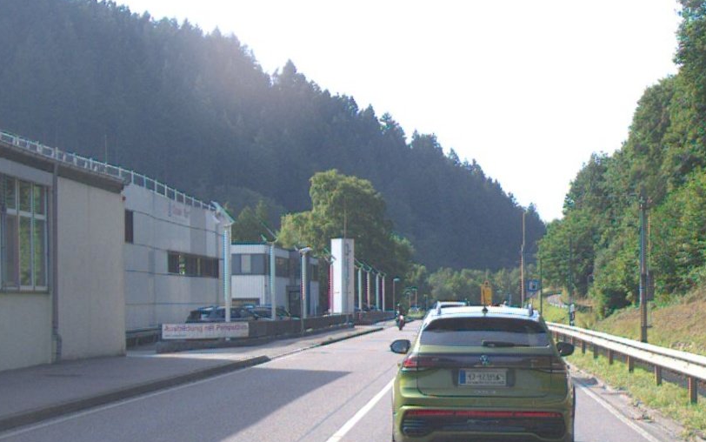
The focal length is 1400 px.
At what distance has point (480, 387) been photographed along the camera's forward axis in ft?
39.7

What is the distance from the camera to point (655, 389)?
74.5ft

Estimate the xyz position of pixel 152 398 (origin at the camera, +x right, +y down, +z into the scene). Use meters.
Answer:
(-3.21, 2.73, 22.97)

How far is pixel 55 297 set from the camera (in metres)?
30.7

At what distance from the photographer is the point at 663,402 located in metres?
20.4

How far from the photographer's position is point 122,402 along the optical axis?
2168 centimetres

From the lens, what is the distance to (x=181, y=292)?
256ft

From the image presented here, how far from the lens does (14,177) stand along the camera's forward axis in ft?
93.1

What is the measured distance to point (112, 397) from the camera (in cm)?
2198

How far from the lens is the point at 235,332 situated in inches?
1931
